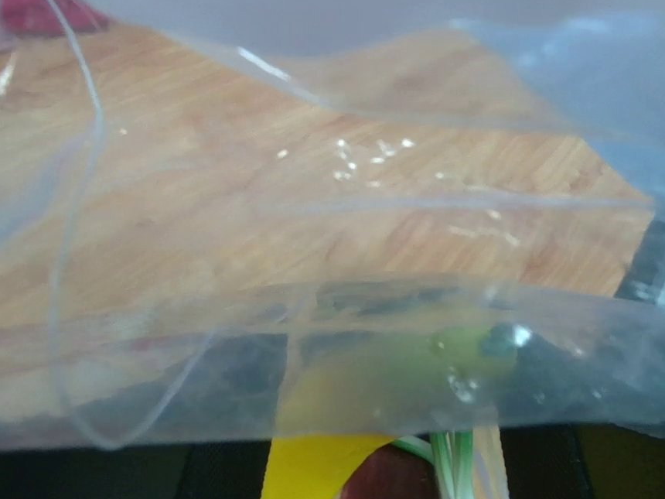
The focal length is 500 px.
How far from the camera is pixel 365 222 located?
252mm

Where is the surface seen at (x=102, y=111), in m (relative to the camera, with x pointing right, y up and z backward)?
(-0.134, 0.081, -0.311)

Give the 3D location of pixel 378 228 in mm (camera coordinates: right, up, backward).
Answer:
(24, 10, -249)

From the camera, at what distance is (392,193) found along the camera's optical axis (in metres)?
0.259

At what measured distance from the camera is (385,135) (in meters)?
0.274

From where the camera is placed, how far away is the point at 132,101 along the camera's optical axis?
320 millimetres

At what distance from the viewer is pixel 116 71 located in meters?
0.328

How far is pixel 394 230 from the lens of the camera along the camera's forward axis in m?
0.248

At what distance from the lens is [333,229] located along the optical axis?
9.92 inches

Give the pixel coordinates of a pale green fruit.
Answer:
[433, 360]

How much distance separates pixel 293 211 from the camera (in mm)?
259
